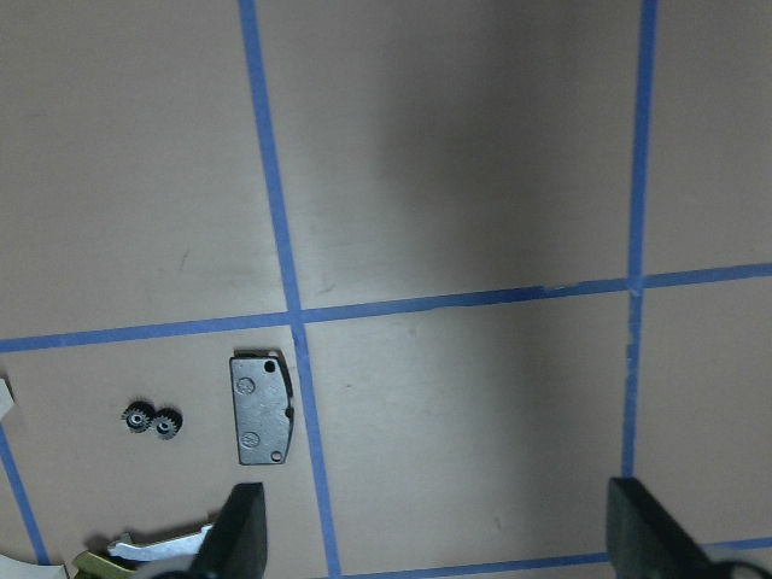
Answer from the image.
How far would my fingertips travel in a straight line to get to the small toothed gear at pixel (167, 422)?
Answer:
31.3 cm
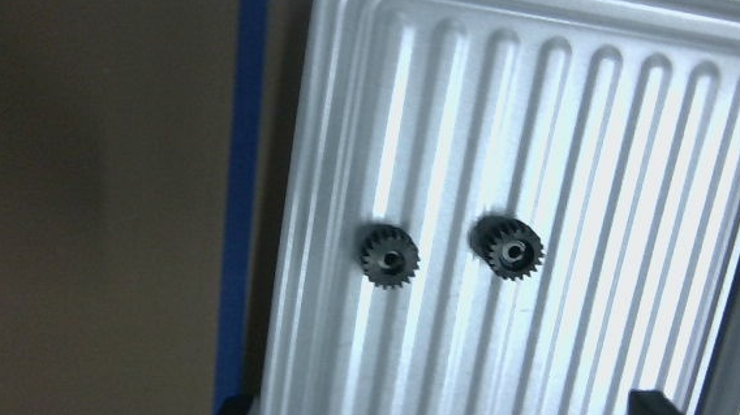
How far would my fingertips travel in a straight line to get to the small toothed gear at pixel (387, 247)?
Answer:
7.1 cm
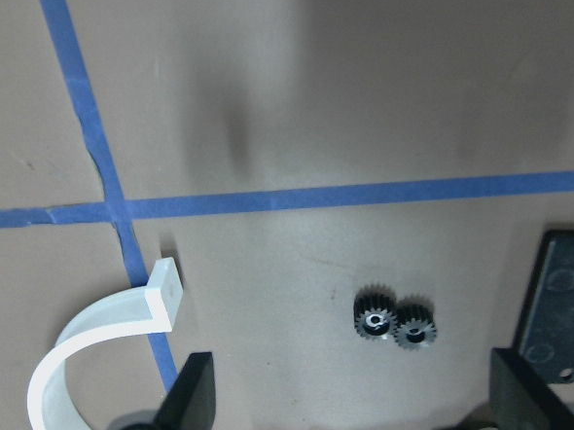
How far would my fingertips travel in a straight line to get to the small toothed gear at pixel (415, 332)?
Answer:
7.7 cm
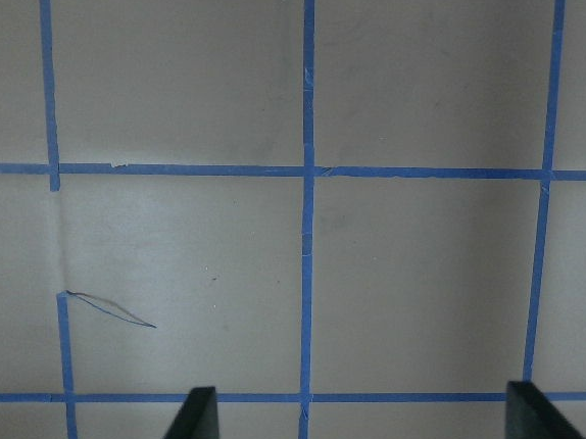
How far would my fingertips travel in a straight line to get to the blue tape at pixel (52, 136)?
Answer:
42.0 cm
